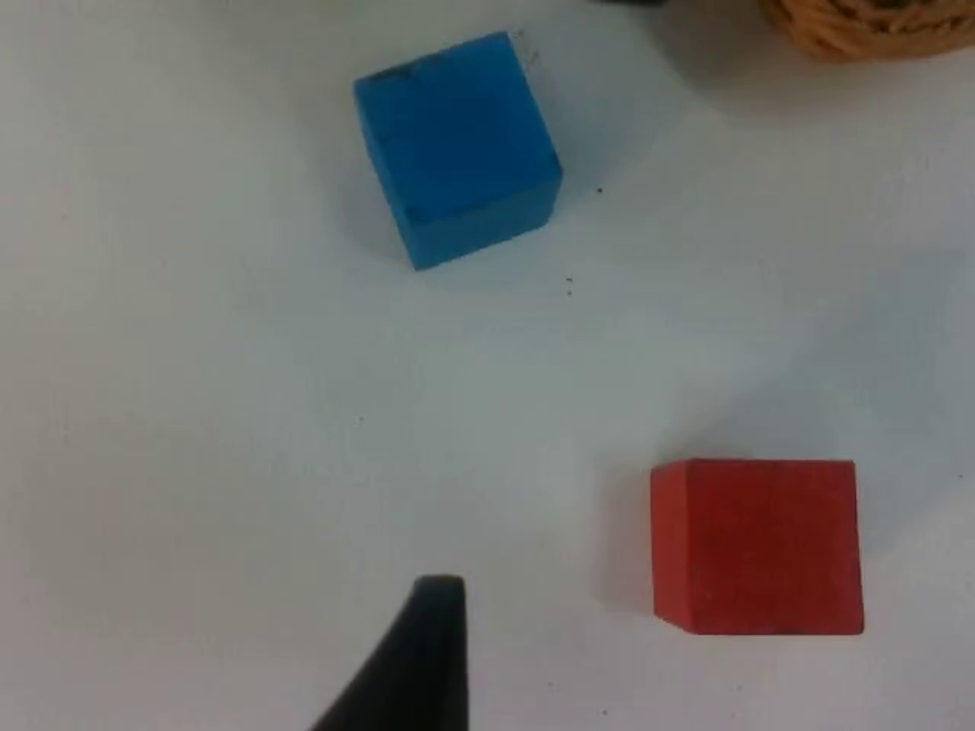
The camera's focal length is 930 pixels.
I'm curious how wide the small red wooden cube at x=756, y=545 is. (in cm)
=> A grasp on the small red wooden cube at x=756, y=545 requires a jaw opening of about 6.5 centimetres.
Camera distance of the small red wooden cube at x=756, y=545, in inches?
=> In this image, the depth of the small red wooden cube at x=756, y=545 is roughly 10.3 inches.
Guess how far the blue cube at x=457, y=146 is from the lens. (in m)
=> The camera sees the blue cube at x=457, y=146 at a depth of 0.279 metres.
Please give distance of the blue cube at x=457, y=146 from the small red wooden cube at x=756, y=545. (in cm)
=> The estimated distance from the small red wooden cube at x=756, y=545 to the blue cube at x=457, y=146 is 14.4 centimetres.
